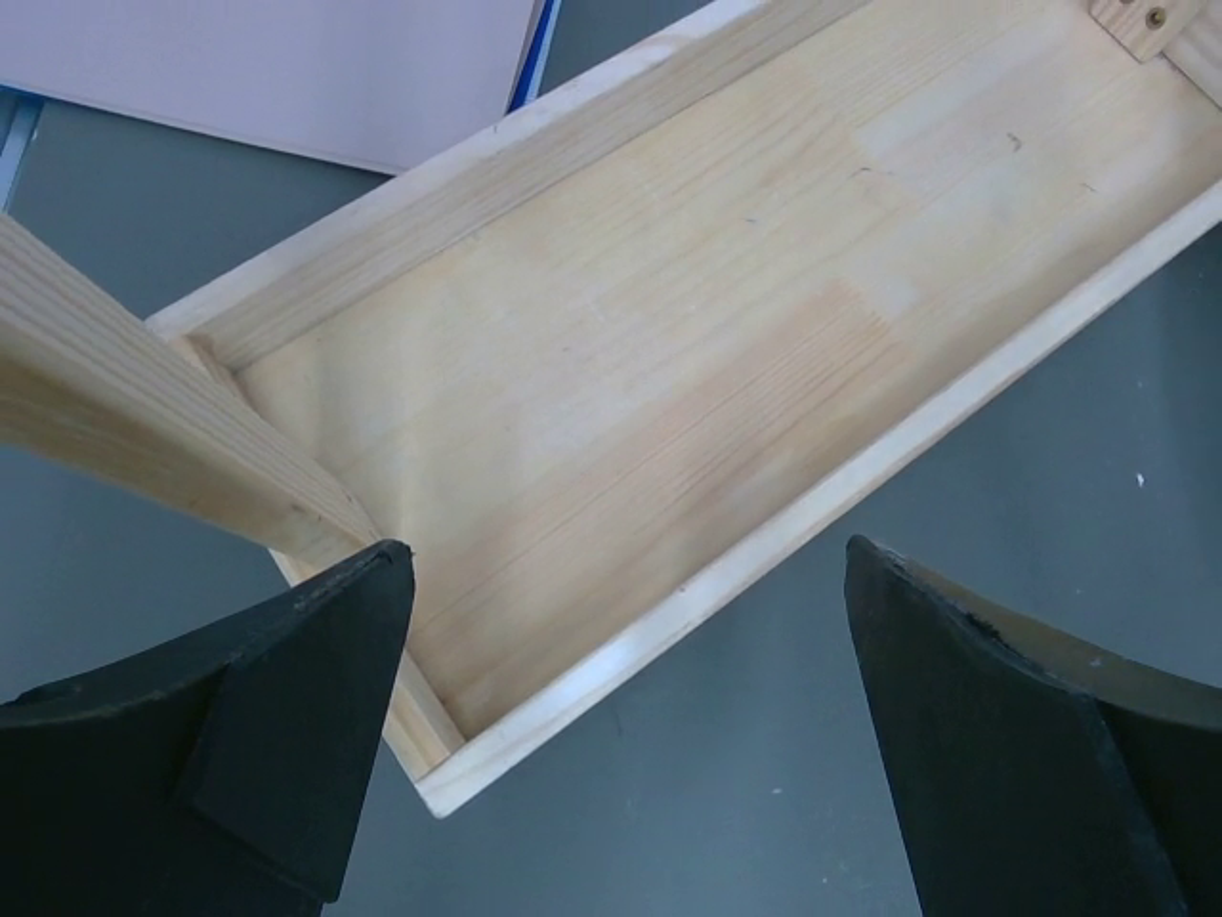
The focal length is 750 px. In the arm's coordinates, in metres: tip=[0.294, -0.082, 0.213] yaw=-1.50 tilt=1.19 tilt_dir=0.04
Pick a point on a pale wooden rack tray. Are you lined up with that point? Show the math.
Pale wooden rack tray: pixel (600, 358)
Spot straight below the gripper: (596, 637)
Gap right in the image ≈ 0.000 m
Gap up in the image ≈ 0.134 m
Image right, in the arm's axes = (cos(yaw), sin(yaw)) = (cos(-1.50), sin(-1.50)) = (0.071, -0.997)
Image up, in the arm's axes = (-sin(yaw), cos(yaw)) = (0.997, 0.071)
Move = gap right × image right + gap up × image up = 0.000 × (0.071, -0.997) + 0.134 × (0.997, 0.071) = (0.134, 0.010) m
Goal = tip + move = (0.294, -0.082) + (0.134, 0.010) = (0.428, -0.072) m
Distance to move = √(0.134² + 0.010²) = 0.134 m
Lined up (within 0.02 m)? 0.134 ≥ 0.02, so no
